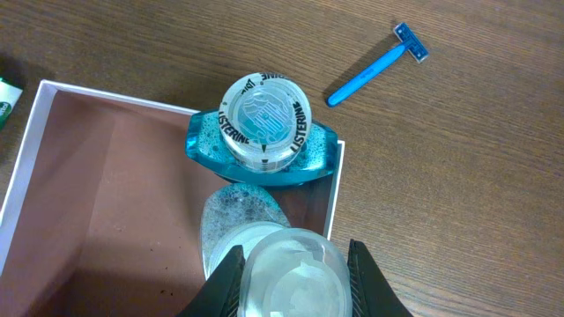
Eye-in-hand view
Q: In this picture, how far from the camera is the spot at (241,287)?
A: 82 millimetres
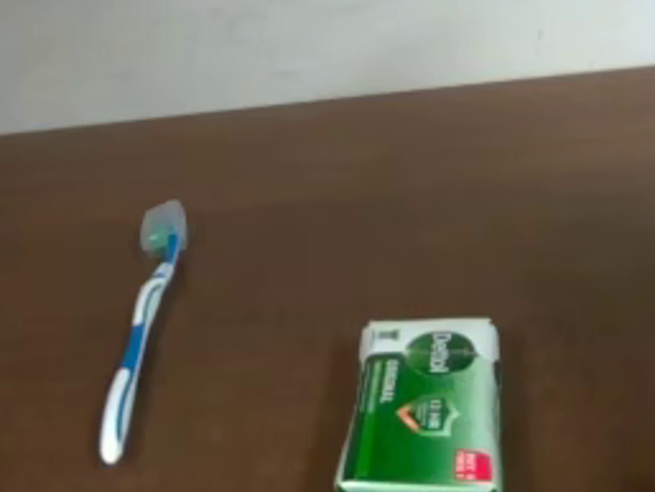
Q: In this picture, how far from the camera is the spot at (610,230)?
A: 433 millimetres
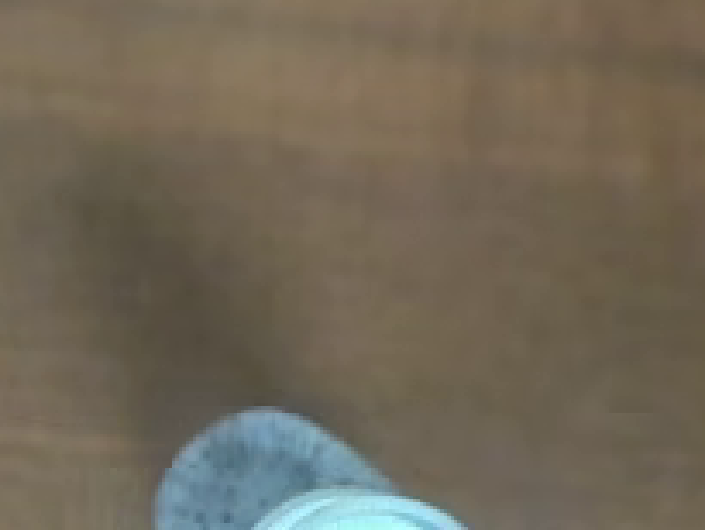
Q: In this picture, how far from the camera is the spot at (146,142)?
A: 333 millimetres
